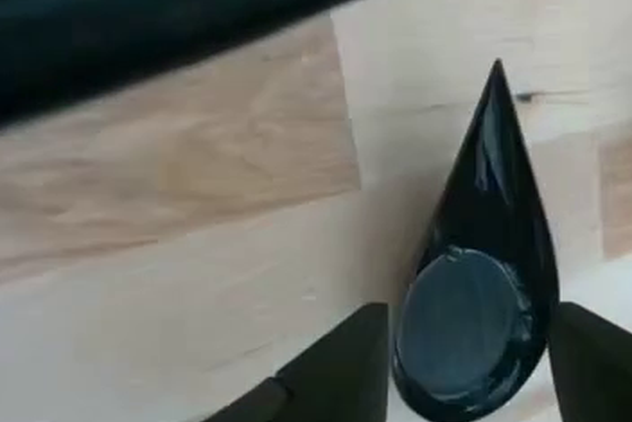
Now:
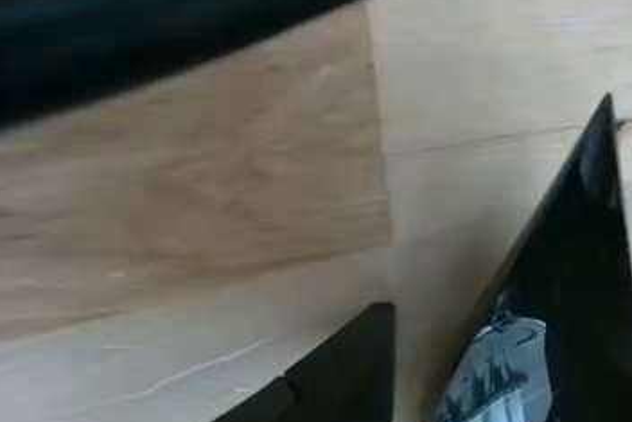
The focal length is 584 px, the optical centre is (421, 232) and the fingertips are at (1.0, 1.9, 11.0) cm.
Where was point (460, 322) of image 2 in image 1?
[417, 250]
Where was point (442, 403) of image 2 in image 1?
[406, 305]
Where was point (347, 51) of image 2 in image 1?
[319, 42]
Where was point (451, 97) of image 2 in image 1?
[396, 77]
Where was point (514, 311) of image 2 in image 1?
[459, 245]
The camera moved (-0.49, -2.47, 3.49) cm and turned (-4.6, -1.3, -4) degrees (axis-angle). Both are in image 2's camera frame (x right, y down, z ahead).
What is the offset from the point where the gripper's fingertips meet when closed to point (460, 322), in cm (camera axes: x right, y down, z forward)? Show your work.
In image 1: (417, 250)
Lens distortion: small
With the camera's turn undone = (417, 250) rotated by (4.6, 1.3, 4) degrees = (431, 203)
Disparity in y = 203 - 322 = -119 px
Pixels from centre = 203 - 232 = -29 px
Depth = (focal length × move down - pixels from centre × move ahead) / disparity = (584 × (-2.47) - (-29) × 3.49) / (-119) = (-1442.48 - (-101.21)) / (-119) = -1341.27 / (-119) = 11.3 cm
Right of the camera = (x - centre x) × depth / focal length = (460 - 421) × 11.3 / 584 = 0.8 cm
Down from the camera = (y - centre y) × depth / focal length = (322 - 232) × 11.3 / 584 = 1.7 cm
From the fingertips = (right, down, depth) - fingertips = (0.8, 1.7, 11.3) - (1.0, 1.9, 11.0) = (-0.2, -0.2, 0.3) cm
Between the fingers? yes
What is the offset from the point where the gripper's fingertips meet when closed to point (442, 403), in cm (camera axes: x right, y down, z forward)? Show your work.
In image 1: (406, 305)
Lens distortion: small
With the camera's turn undone = (406, 305) rotated by (4.6, 1.3, 4) degrees = (416, 257)
Disparity in y = 257 - 403 = -146 px
Pixels from centre = 257 - 232 = 25 px
Depth = (focal length × move down - pixels from centre × move ahead) / disparity = (584 × (-2.47) - 25 × 3.49) / (-146) = (-1442.48 - 87.25) / (-146) = -1529.73 / (-146) = 10.5 cm
Right of the camera = (x - centre x) × depth / focal length = (442 - 421) × 10.5 / 584 = 0.4 cm
Down from the camera = (y - centre y) × depth / focal length = (403 - 232) × 10.5 / 584 = 3.1 cm
From the fingertips = (right, down, depth) - fingertips = (0.4, 3.1, 10.5) - (1.0, 1.9, 11.0) = (-0.6, 1.2, -0.5) cm
Between the fingers? yes
